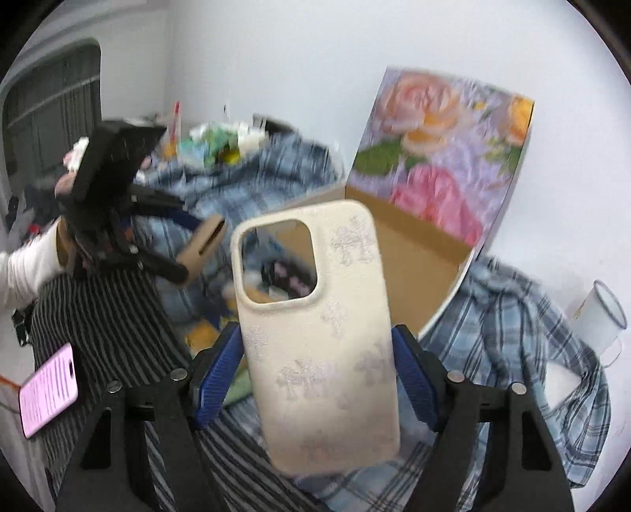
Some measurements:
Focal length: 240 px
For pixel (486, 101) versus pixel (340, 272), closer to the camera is pixel (340, 272).
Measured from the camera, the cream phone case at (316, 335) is 9.7 cm away.
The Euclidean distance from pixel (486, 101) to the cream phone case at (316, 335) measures 42.2 cm.
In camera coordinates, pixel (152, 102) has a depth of 183.4 cm.
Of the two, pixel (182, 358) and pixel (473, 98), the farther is pixel (473, 98).
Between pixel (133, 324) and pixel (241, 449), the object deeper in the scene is pixel (133, 324).
